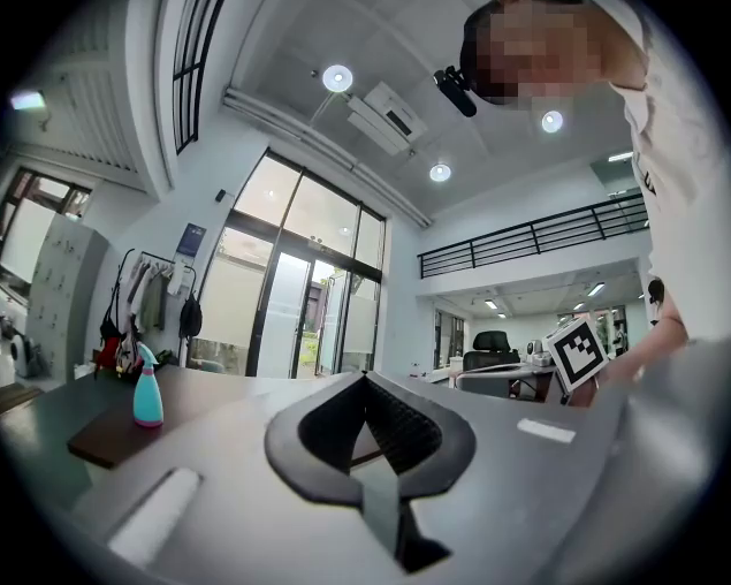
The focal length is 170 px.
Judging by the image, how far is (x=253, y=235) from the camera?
248.6 cm

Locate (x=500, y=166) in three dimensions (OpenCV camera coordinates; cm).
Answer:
(354.0, -328.0, 326.3)

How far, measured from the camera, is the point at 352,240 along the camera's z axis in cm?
382.8

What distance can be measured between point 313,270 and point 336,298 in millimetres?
815

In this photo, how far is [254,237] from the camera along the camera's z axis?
2.503m

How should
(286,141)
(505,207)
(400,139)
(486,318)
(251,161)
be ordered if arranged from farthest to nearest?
(486,318) → (505,207) → (400,139) → (286,141) → (251,161)

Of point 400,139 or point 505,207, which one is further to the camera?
point 505,207

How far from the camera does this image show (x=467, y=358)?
4.625ft

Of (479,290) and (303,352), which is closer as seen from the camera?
(303,352)

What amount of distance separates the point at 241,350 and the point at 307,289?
1.478 meters

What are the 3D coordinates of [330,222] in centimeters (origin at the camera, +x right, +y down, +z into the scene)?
(-73.4, -148.4, 351.1)

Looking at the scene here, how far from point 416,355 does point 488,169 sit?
535.6 cm

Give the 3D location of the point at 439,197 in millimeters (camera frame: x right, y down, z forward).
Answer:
(2236, -2869, 4649)

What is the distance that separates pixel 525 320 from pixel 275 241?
8.228m

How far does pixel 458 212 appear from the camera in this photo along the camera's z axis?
4305mm

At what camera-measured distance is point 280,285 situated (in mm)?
2717

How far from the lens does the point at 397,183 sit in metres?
4.431

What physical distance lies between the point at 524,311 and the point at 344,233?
689.2 cm

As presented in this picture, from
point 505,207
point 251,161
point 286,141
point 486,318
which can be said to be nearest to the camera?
point 251,161

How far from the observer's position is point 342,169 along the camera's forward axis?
3391mm

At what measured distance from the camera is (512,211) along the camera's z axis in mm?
3126

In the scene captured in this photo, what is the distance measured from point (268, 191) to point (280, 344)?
2.728 meters

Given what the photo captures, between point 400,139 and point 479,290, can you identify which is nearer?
point 400,139
